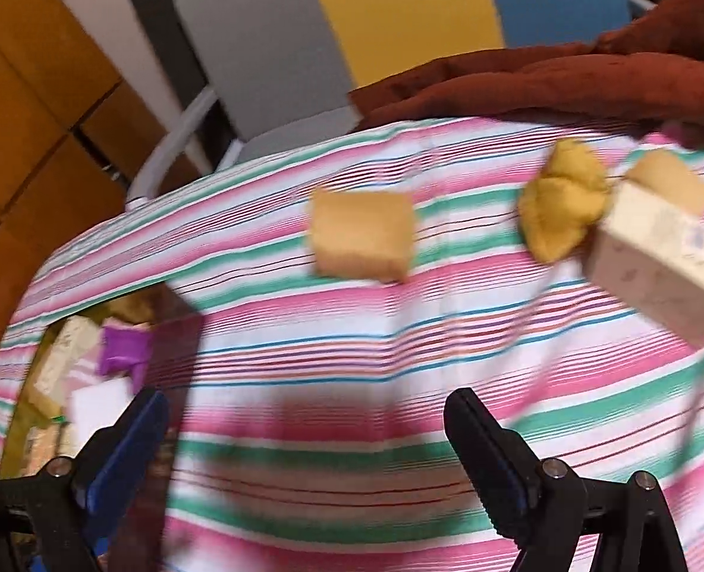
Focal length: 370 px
Q: distance between the spot at (483, 339) and the spot at (199, 139)? I need it in centimetres. Answer: 112.0
What is the depth value of the spot at (199, 139)? I need it in centimetres. Answer: 103.3
Of the spot at (315, 19) and the spot at (295, 170), which one is farther from the camera? Answer: spot at (315, 19)
Which is nearer to the camera, would you say: the spot at (330, 122) or the spot at (483, 339)? Answer: spot at (483, 339)
If you measured from the camera, would the spot at (447, 149) or the spot at (280, 321) be closer? Answer: spot at (280, 321)
